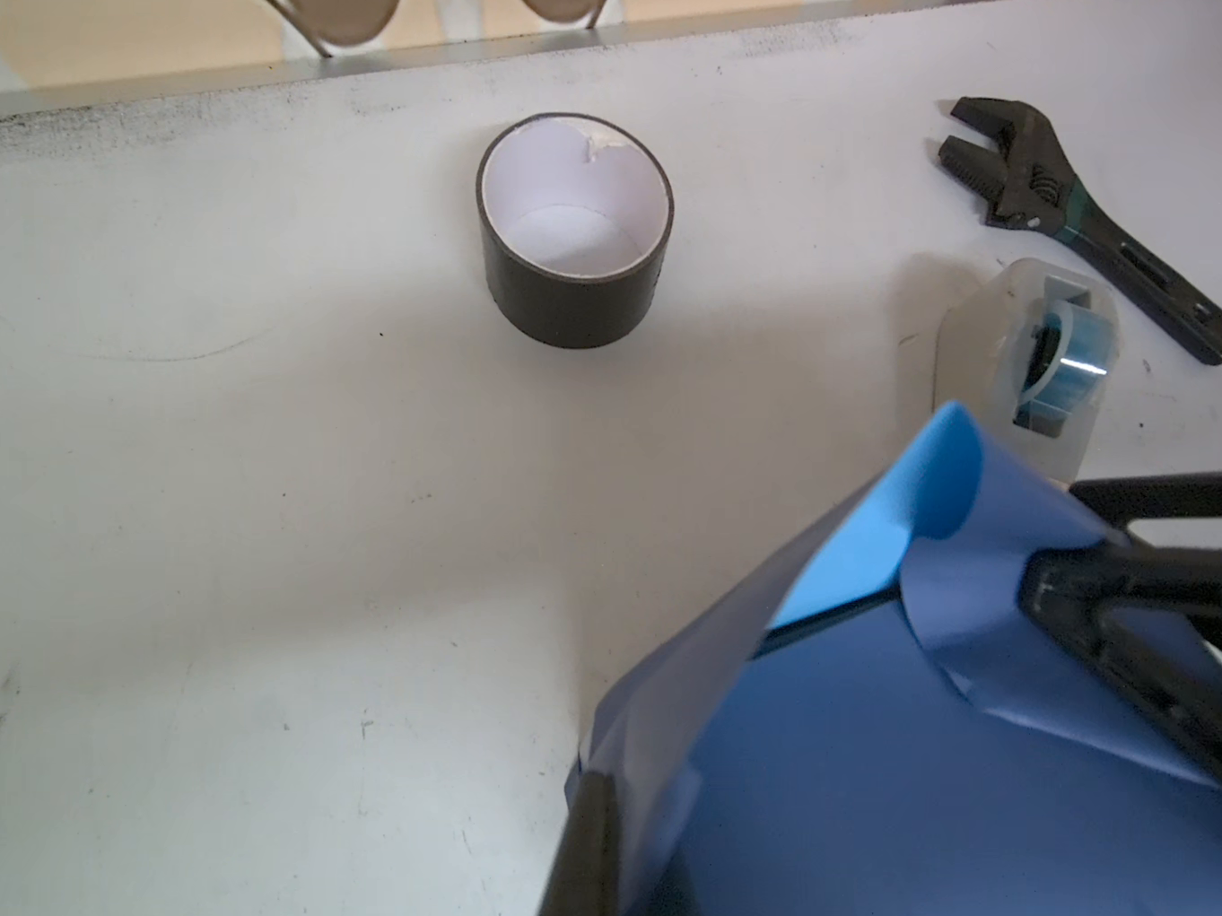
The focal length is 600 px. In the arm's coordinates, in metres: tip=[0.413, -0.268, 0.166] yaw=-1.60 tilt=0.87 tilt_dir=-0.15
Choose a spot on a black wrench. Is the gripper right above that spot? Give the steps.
Black wrench: at (1086, 218)
Spot straight below the gripper: (562, 770)
Error right in the picture ≈ 0.285 m
Error up in the picture ≈ 0.263 m
Picture right, in the arm's axes = (cos(yaw), sin(yaw)) = (cos(-1.60), sin(-1.60)) = (-0.029, -1.000)
Picture up, in the arm's axes = (-sin(yaw), cos(yaw)) = (1.000, -0.029)
Move = error right × picture right + error up × picture up = 0.285 × (-0.029, -1.000) + 0.263 × (1.000, -0.029) = (0.255, -0.293) m
Target = tip + move = (0.413, -0.268) + (0.255, -0.293) = (0.668, -0.561) m
Distance to move = √(0.255² + (-0.293)²) = 0.388 m
Lined up (within 0.02 m)? 0.388 ≥ 0.02, so no
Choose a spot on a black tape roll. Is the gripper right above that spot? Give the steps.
Black tape roll: at (574, 230)
Spot straight below the gripper: (562, 770)
Error right in the picture ≈ -0.003 m
Error up in the picture ≈ 0.232 m
Picture right, in the arm's axes = (cos(yaw), sin(yaw)) = (cos(-1.60), sin(-1.60)) = (-0.029, -1.000)
Picture up, in the arm's axes = (-sin(yaw), cos(yaw)) = (1.000, -0.029)
Move = error right × picture right + error up × picture up = -0.003 × (-0.029, -1.000) + 0.232 × (1.000, -0.029) = (0.232, -0.004) m
Target = tip + move = (0.413, -0.268) + (0.232, -0.004) = (0.645, -0.272) m
Distance to move = √(0.232² + (-0.004)²) = 0.232 m
Lined up (within 0.02 m)? 0.232 ≥ 0.02, so no
